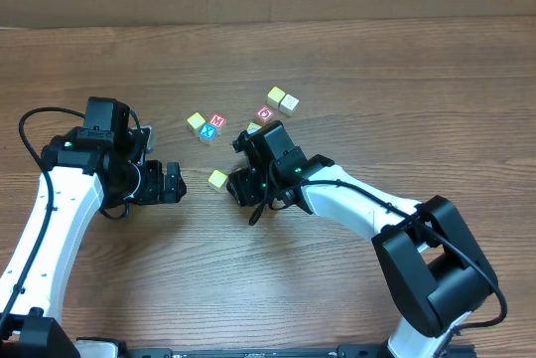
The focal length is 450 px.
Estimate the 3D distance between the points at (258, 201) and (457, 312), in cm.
41.1
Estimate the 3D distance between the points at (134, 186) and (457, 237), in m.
0.432
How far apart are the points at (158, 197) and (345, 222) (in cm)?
28.2
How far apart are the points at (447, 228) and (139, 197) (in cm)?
43.3
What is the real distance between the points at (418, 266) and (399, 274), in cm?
2.2
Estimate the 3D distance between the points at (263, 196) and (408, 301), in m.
0.382
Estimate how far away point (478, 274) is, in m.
0.474
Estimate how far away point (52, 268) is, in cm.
44.8
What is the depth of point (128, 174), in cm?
65.7
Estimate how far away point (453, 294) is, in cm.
46.8
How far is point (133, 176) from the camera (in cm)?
67.1
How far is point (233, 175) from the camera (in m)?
0.831
